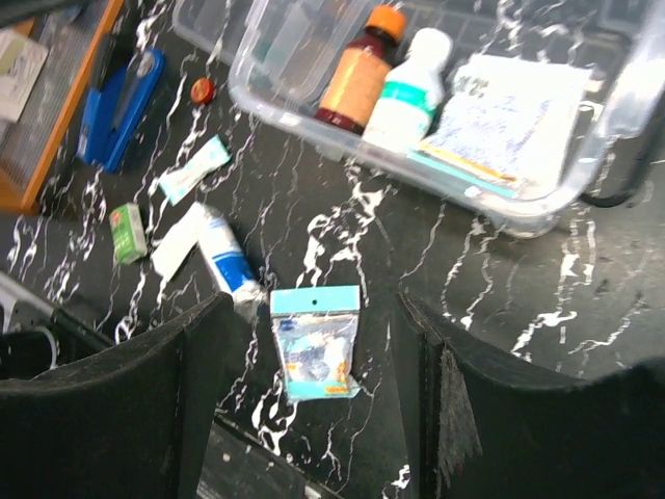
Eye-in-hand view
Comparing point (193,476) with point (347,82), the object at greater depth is point (347,82).
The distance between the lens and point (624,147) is 268 mm.
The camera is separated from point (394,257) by 331 mm.
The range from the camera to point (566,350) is 274 mm.
